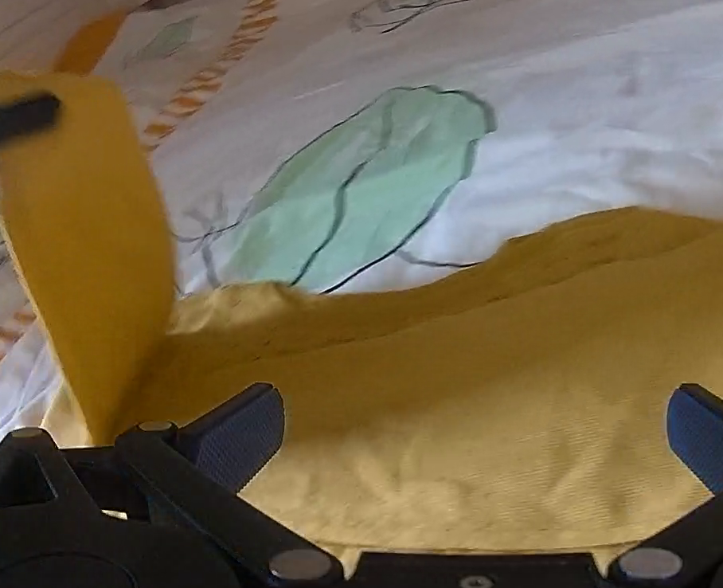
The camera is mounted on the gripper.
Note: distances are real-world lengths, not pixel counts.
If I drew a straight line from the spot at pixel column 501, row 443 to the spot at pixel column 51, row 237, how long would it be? 209 millimetres
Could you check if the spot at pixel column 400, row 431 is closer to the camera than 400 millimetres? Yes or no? yes
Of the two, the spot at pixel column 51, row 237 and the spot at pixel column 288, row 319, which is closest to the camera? the spot at pixel column 51, row 237
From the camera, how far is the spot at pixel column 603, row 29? 437 millimetres
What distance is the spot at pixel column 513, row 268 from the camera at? 292 millimetres
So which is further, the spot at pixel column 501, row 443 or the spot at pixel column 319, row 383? the spot at pixel column 319, row 383
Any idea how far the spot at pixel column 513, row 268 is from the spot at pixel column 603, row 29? 285 millimetres
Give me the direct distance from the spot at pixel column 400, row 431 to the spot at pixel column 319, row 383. 60 millimetres
